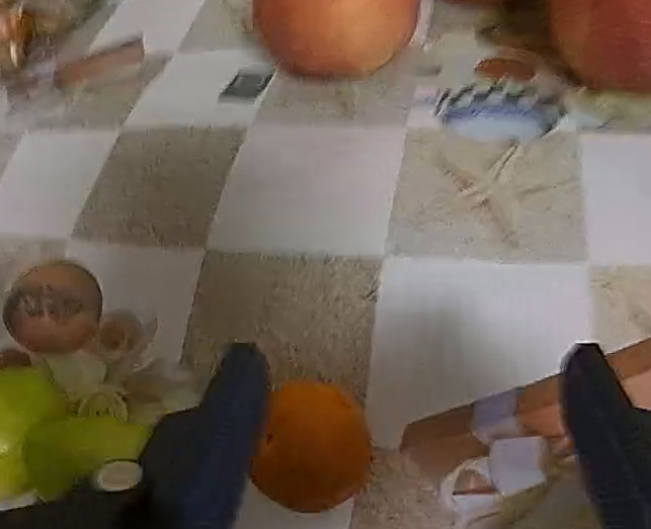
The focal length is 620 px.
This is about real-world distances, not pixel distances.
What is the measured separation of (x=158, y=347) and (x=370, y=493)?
9.0 cm

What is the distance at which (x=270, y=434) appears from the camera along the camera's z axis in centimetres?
15.9

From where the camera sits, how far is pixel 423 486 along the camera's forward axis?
170 mm

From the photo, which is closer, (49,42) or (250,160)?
(250,160)

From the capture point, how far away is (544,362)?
0.17 m

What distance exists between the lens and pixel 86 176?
266 mm

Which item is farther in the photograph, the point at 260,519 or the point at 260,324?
the point at 260,324

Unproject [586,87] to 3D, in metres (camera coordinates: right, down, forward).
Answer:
(0.107, -0.072, 0.232)

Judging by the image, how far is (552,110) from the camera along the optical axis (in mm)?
228

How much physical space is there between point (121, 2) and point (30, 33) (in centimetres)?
6.3

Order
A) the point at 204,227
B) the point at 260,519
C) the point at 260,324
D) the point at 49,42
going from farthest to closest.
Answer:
the point at 49,42
the point at 204,227
the point at 260,324
the point at 260,519

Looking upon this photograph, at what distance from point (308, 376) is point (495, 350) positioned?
0.06m

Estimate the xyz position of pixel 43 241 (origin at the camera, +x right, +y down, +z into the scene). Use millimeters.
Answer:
(-124, -7, 252)

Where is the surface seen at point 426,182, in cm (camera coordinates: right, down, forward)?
(3.6, -2.9, 21.9)

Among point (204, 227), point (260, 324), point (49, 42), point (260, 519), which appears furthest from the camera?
point (49, 42)

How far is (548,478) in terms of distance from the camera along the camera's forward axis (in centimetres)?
16.1

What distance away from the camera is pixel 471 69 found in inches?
9.96

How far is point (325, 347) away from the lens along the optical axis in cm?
19.7

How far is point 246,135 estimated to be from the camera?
253mm

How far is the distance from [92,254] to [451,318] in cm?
14.4

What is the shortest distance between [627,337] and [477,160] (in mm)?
86

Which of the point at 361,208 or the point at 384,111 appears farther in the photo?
the point at 384,111

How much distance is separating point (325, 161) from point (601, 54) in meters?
0.11
